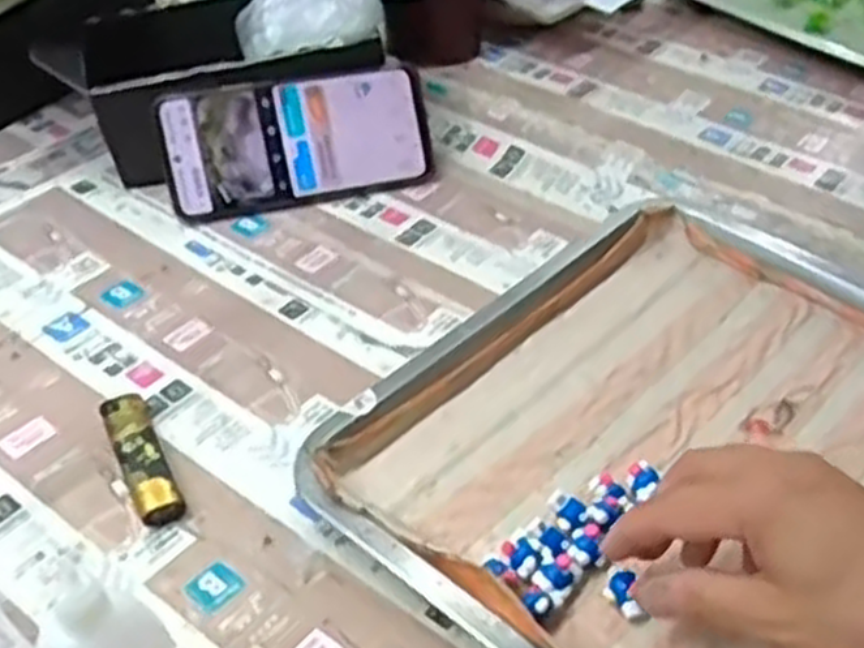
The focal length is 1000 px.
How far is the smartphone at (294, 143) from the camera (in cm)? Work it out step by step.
Edges: (164, 163), (425, 115)
True span across the line of sight ~ 16.8 cm
Apparent span = sqrt((425 - 164)**2 + (163 - 115)**2) = 265 px
Distance = focal length * true span / apparent span = 1000 * 16.8 / 265 = 63.4 cm
